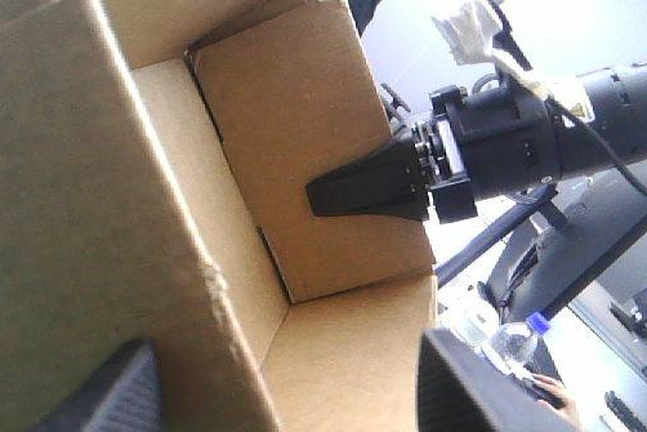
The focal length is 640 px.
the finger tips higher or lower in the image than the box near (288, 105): lower
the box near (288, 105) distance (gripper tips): 9 inches
